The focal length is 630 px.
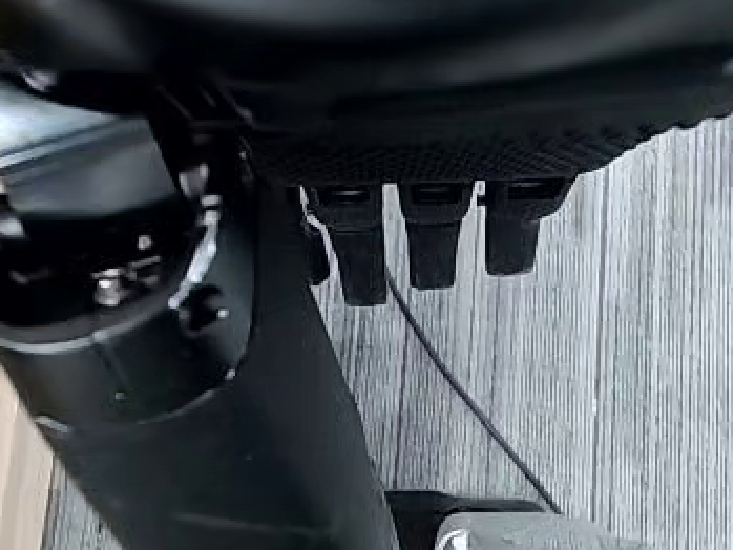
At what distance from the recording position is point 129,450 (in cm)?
5.9

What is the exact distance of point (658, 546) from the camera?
50.8 centimetres

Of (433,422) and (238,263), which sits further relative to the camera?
(433,422)

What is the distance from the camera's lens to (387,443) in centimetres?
55.4

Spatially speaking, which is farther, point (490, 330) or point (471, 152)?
point (490, 330)

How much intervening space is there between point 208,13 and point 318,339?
0.037m

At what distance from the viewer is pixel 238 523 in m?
0.069

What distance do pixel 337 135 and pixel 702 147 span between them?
61.0cm

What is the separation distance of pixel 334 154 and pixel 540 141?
0.82 inches

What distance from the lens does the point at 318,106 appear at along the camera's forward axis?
0.181ft

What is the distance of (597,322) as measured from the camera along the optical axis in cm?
55.7

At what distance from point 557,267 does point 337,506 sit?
1.728ft

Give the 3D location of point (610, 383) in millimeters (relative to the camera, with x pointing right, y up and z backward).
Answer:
(213, -95, -544)

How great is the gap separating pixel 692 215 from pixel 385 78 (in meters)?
0.592

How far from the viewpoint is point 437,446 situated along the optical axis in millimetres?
548

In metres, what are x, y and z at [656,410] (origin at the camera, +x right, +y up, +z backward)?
(0.250, -0.117, -0.534)

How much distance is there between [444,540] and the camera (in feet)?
0.754

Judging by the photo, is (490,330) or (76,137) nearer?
(76,137)

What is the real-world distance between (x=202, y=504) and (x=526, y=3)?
5.6 cm

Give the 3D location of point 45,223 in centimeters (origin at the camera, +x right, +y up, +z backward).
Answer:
(-2.8, 0.4, -5.7)

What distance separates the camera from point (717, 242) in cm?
56.1
